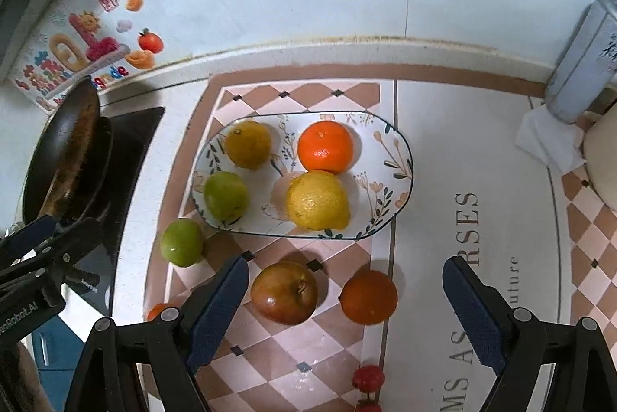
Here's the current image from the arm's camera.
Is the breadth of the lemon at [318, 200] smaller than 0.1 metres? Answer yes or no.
yes
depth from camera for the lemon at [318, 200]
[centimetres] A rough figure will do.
approx. 25 centimetres
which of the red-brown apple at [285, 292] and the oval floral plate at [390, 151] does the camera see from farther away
the oval floral plate
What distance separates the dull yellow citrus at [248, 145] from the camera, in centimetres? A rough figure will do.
approx. 29 centimetres
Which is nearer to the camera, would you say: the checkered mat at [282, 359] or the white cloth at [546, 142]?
the checkered mat
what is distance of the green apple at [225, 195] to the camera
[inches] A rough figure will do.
approx. 11 inches
